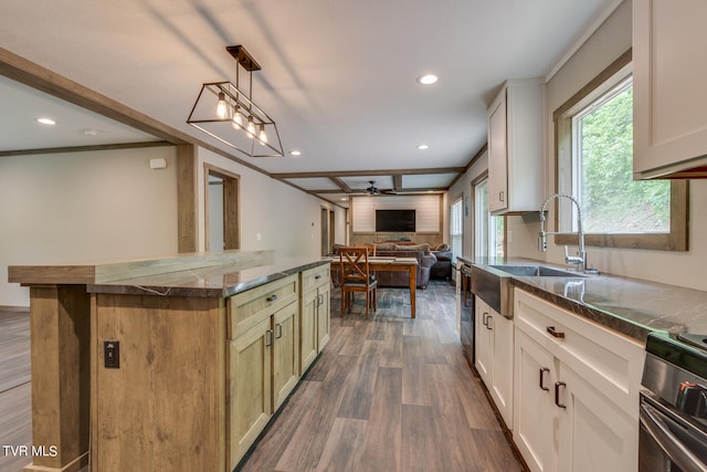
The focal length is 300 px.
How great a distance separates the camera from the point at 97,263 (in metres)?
1.33

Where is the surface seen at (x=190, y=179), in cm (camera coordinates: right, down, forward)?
(-215, -74, 394)

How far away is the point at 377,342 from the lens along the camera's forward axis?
3092 mm

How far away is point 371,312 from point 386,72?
3.04 metres

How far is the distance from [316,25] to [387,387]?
2466 mm

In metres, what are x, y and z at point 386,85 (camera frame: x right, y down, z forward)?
(0.28, -1.29, 2.58)

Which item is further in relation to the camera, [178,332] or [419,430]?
[419,430]

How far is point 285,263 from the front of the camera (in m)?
2.29

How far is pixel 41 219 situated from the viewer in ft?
14.2

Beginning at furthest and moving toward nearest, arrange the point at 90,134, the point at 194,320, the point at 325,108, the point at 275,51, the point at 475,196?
the point at 475,196, the point at 90,134, the point at 325,108, the point at 275,51, the point at 194,320

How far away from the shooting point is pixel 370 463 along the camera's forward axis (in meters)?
1.47

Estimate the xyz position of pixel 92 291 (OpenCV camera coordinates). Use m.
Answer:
(-1.08, 0.23, 1.24)

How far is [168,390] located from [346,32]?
7.07 feet

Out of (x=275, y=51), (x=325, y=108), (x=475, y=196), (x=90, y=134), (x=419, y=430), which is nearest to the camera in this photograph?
(x=419, y=430)

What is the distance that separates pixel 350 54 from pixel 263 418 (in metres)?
2.36

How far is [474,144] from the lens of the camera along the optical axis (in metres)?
4.25

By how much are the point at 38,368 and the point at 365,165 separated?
486cm

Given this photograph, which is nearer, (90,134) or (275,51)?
(275,51)

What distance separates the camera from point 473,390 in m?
2.14

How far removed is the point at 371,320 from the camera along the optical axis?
388 cm

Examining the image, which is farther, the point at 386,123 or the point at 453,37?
the point at 386,123

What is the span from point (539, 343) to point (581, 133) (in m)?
1.76

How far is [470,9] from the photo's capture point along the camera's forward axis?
168cm
